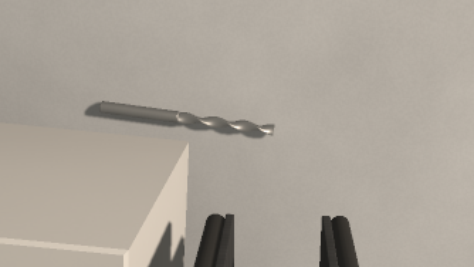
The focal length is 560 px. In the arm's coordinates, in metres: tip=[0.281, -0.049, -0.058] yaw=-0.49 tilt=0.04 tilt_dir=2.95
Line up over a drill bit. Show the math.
Drill bit: at (180, 117)
Going straight down, the gripper lands at: (282, 197)
Gap right in the picture ≈ -0.030 m
Gap up in the picture ≈ 0.026 m
Picture right, in the arm's axes = (cos(yaw), sin(yaw)) = (cos(-0.49), sin(-0.49)) = (0.882, -0.471)
Picture up, in the arm's axes = (-sin(yaw), cos(yaw)) = (0.471, 0.882)
Move = gap right * picture right + gap up * picture up = -0.030 * (0.882, -0.471) + 0.026 * (0.471, 0.882) = (-0.014, 0.037) m
New position = tip + move = (0.281, -0.049) + (-0.014, 0.037) = (0.267, -0.012) m
Distance to move = sqrt((-0.014)^2 + 0.037^2) = 0.040 m
Lined up before moving (within 0.02 m)? 0.040 >= 0.02, so no
